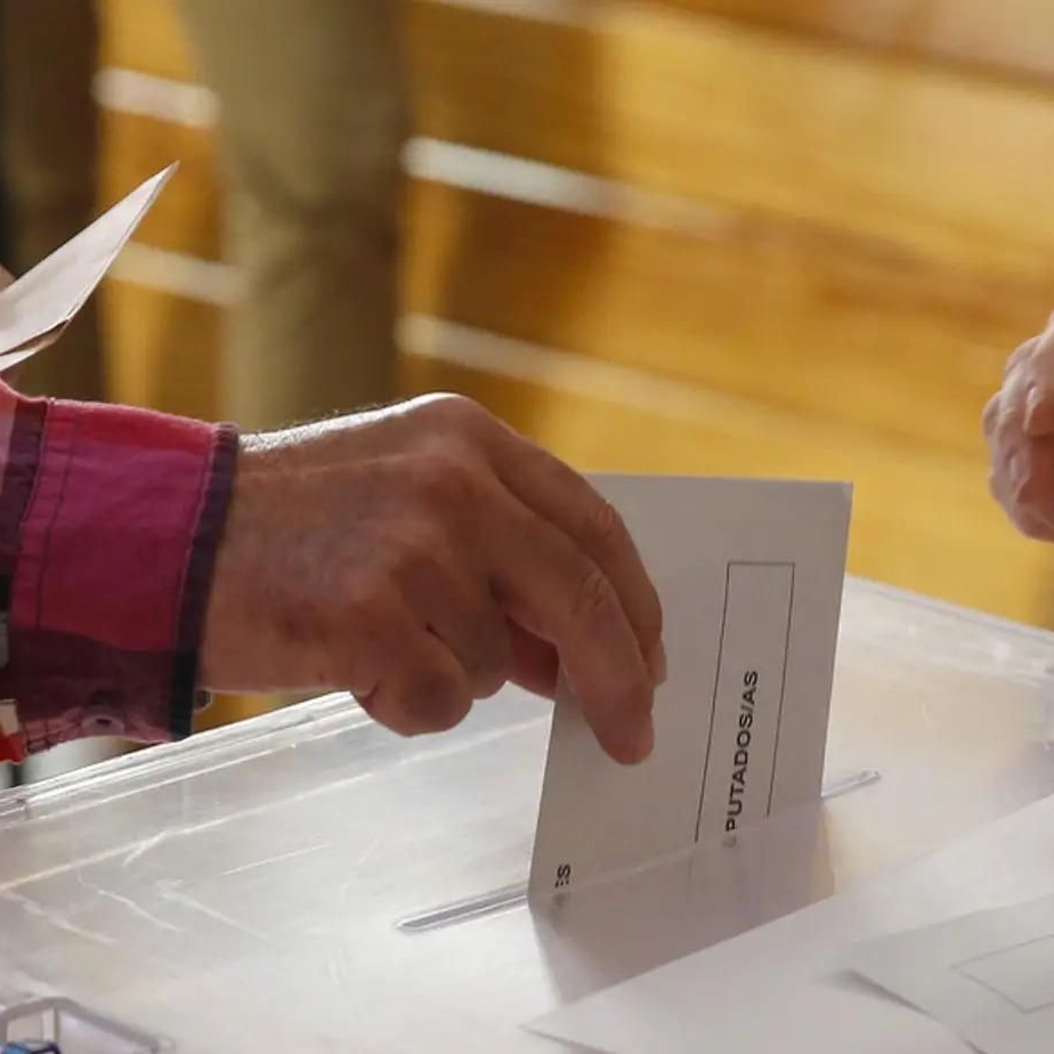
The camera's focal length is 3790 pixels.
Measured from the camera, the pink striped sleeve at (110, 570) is 40 inches away.
